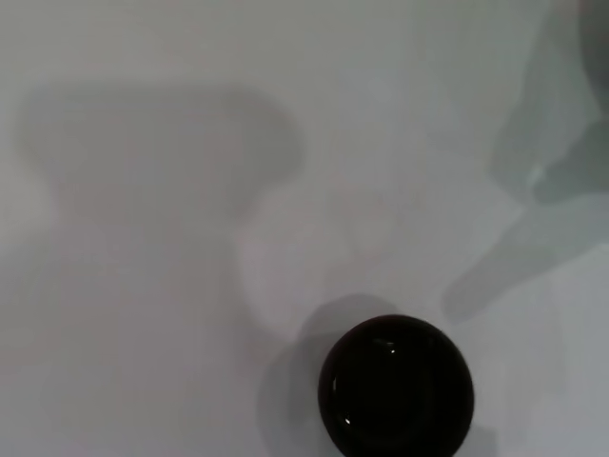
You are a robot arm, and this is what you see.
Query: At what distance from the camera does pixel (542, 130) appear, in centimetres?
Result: roughly 23.8 centimetres
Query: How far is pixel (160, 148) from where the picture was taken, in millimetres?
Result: roughly 218 millimetres
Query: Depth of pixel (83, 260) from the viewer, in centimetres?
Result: roughly 20.8 centimetres
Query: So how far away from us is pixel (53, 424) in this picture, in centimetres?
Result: roughly 19.8 centimetres
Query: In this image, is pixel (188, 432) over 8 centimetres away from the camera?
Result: yes
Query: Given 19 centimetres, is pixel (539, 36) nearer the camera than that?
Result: no
